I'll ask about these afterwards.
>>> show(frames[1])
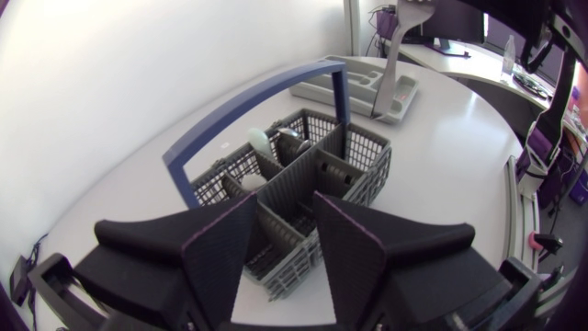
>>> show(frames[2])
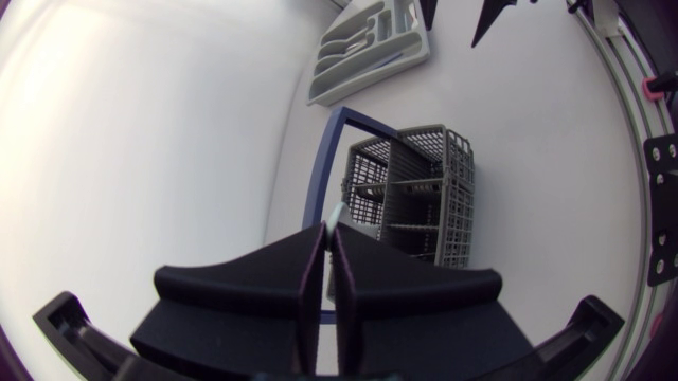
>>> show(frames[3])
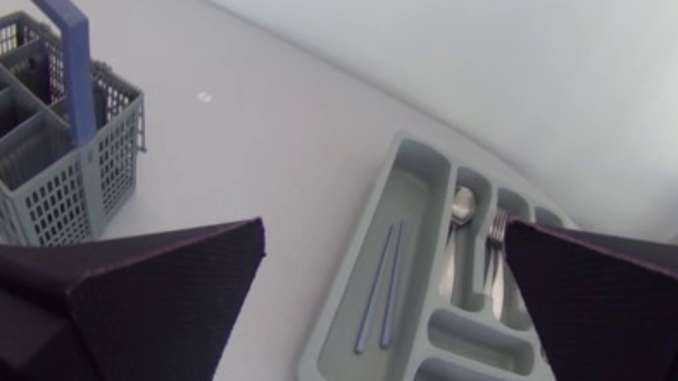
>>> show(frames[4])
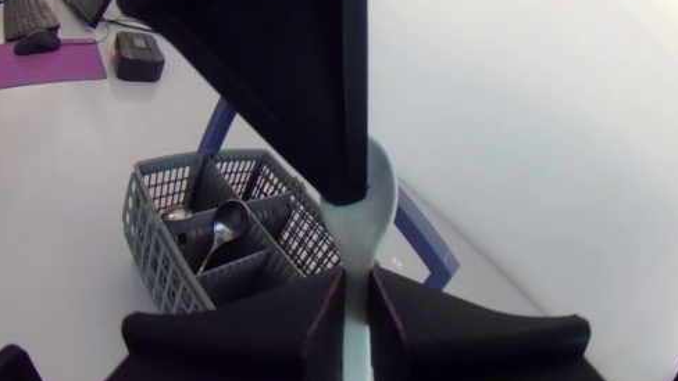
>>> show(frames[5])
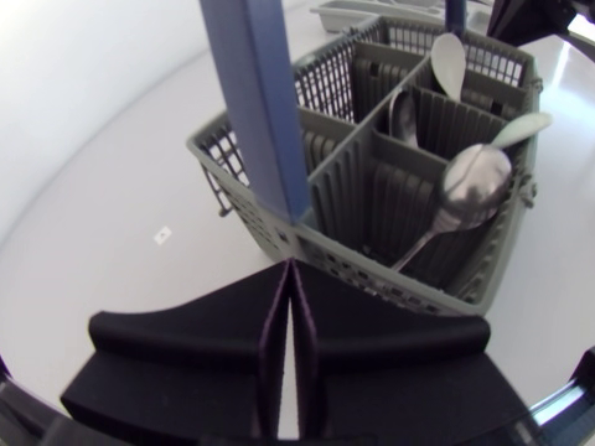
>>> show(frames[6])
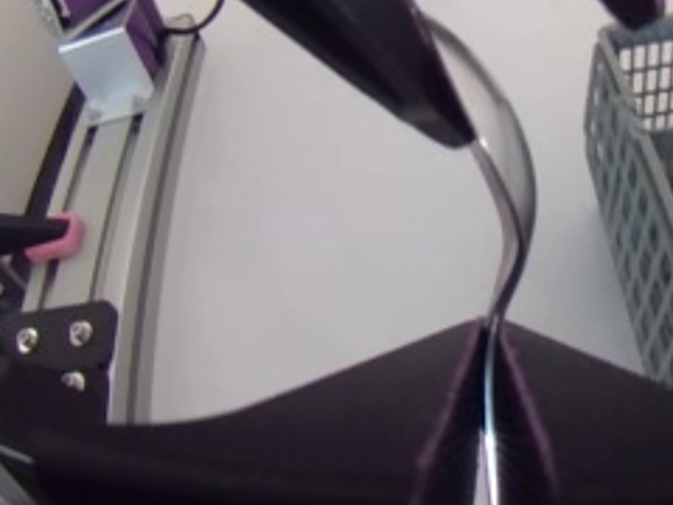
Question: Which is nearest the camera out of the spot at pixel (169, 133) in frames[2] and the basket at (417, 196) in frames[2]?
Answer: the basket at (417, 196) in frames[2]

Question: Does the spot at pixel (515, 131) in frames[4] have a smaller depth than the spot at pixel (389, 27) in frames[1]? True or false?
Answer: true

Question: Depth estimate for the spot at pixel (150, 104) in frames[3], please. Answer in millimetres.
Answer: 451 mm

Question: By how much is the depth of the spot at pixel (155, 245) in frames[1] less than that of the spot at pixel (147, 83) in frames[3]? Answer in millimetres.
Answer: 437 mm

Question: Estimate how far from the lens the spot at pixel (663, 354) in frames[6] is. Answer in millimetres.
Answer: 223 mm

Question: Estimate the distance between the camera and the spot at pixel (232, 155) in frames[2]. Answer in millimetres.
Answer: 710 mm

